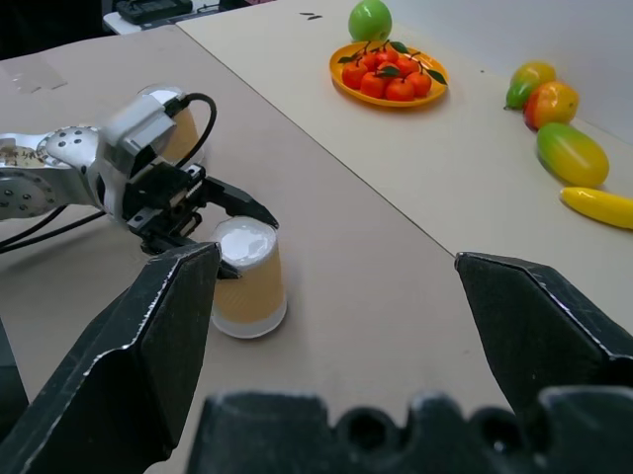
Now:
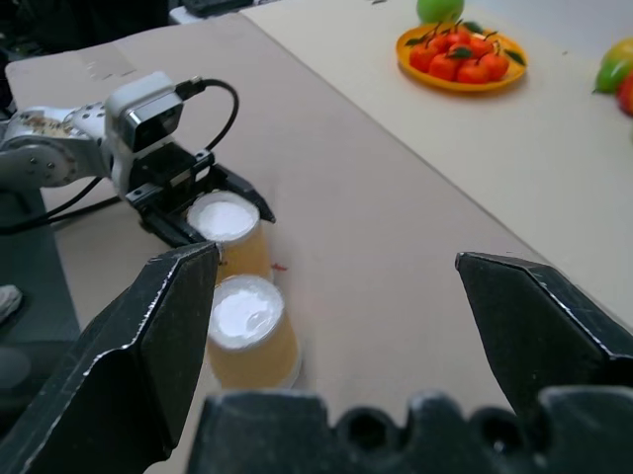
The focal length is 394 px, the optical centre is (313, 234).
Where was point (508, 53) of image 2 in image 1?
[430, 73]
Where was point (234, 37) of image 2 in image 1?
[171, 50]
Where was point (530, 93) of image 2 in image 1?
[451, 109]
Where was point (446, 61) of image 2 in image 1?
[375, 79]
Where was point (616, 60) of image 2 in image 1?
[522, 80]
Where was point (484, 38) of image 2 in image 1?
[409, 57]
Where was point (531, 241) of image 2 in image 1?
[451, 247]
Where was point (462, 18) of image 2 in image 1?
[389, 38]
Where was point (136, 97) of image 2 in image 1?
moved
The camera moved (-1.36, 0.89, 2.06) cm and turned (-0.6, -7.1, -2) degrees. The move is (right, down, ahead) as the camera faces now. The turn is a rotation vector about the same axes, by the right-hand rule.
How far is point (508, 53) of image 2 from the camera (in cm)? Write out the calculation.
Match in image 1: (430, 73)
Lens distortion: small
Without the rotation = (430, 73) rotated by (0.6, 7.1, 2) degrees = (492, 66)
Disparity in x = 492 - 508 = -16 px
Pixels from centre = 492 - 313 = 179 px
Depth = (focal length * move right - pixels from centre * move ahead) / disparity = (394 * (-1.36) - 179 * 2.06) / (-16) = (-535.84 - 368.74) / (-16) = -904.58 / (-16) = 56.5 cm
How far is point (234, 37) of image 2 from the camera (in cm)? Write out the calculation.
Match in image 1: (171, 50)
Lens distortion: small
Without the rotation = (171, 50) rotated by (0.6, 7.1, 2) degrees = (230, 48)
Disparity in y = 48 - 37 = 11 px
Pixels from centre = 48 - 234 = -186 px
Depth = (focal length * move down - pixels from centre * move ahead) / disparity = (394 * 0.89 - (-186) * 2.06) / 11 = (350.66 - (-383.16)) / 11 = 733.82 / 11 = 66.7 cm
